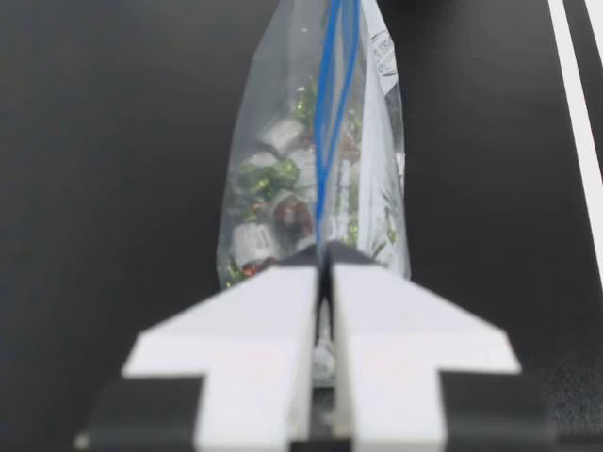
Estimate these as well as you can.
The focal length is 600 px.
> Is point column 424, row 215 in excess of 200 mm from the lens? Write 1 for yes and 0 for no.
1
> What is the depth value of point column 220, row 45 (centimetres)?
33.6 cm
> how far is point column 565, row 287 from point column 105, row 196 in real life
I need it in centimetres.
20.8 cm
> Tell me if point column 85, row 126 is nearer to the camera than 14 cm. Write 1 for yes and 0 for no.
0
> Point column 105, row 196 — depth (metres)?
0.270 m
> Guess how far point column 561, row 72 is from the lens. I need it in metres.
0.364 m
